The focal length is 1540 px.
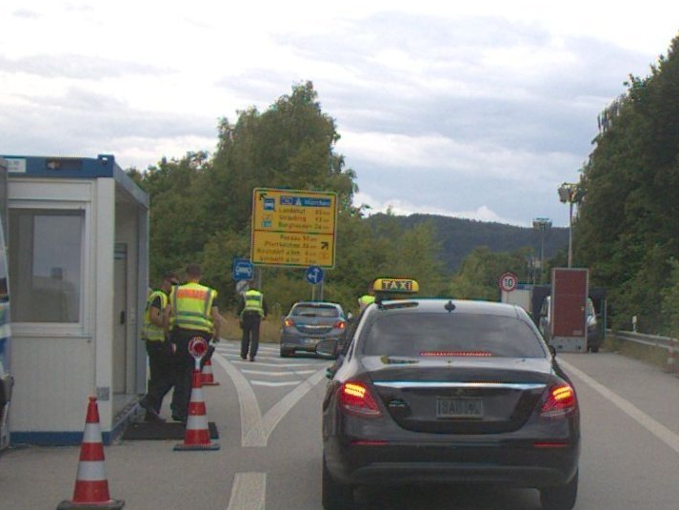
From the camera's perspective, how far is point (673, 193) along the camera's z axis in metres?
51.1

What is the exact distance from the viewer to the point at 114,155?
621 inches

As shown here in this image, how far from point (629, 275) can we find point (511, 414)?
190ft

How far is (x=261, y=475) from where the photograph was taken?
1316 cm

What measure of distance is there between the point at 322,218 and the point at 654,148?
50.1 feet

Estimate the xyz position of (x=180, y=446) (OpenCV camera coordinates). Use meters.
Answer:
(-1.58, 1.82, 15.57)

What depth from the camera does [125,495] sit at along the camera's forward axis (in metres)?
11.4

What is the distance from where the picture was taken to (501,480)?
9.96 m

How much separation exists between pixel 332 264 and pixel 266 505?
50500 millimetres

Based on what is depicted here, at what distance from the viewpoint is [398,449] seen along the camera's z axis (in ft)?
32.6

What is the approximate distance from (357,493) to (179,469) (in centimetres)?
331

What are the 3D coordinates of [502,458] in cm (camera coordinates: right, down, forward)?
(106, 126, 995)

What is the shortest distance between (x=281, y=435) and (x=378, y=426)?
7066mm

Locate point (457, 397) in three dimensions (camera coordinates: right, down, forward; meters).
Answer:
(0.78, 0.89, 10.08)

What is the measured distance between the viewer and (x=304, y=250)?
6173 centimetres

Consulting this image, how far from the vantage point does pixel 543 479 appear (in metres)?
9.97

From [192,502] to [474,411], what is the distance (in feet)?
7.97

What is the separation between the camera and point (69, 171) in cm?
1593
